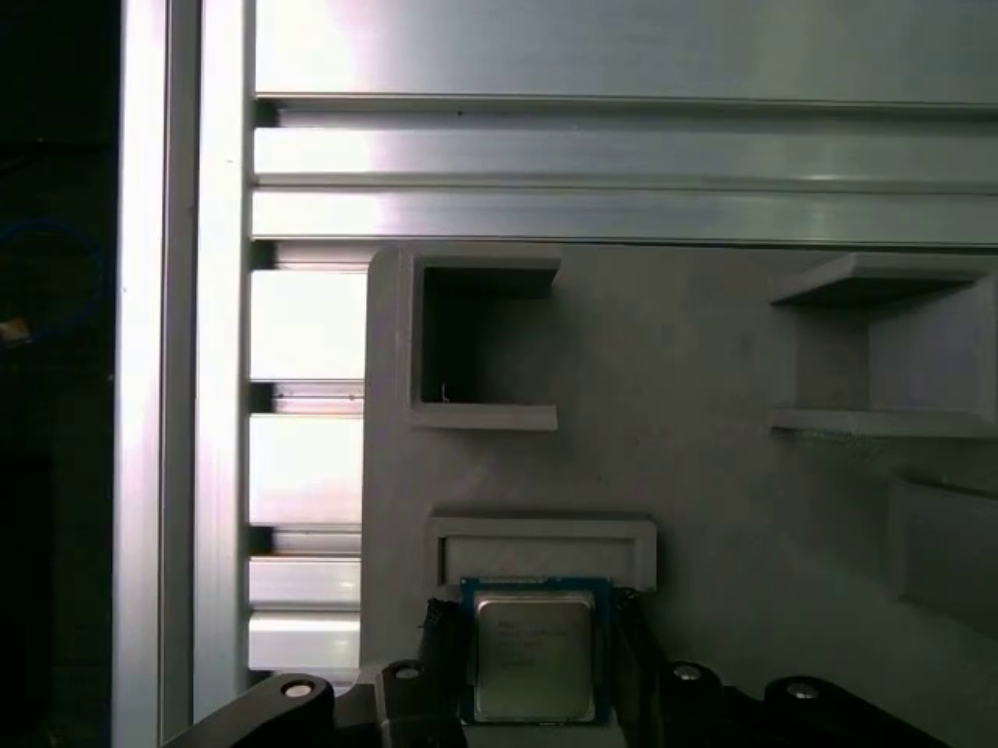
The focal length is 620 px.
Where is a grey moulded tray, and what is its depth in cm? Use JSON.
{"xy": [889, 335], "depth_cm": 15.4}
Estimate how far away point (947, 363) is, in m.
0.136
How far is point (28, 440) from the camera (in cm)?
100.4
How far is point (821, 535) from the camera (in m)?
0.165
